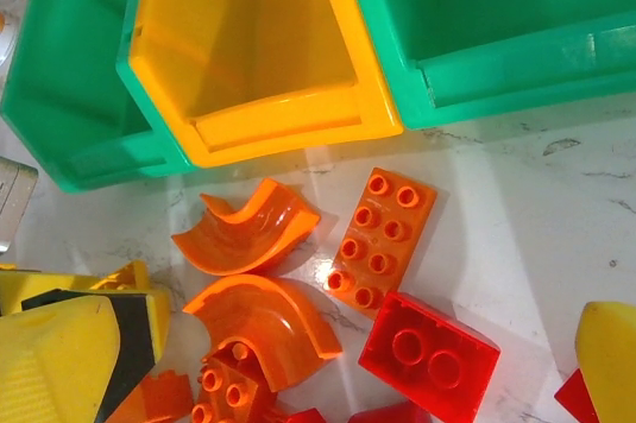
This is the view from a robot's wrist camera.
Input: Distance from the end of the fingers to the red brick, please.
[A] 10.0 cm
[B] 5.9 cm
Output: [A] 10.0 cm
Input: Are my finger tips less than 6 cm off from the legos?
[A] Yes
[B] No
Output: [B] No
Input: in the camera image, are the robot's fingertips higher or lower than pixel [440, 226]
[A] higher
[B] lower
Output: [B] lower
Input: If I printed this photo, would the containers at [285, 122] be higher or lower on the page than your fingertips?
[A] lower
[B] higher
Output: [B] higher
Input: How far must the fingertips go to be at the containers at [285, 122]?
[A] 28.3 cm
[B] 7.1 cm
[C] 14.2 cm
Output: [C] 14.2 cm
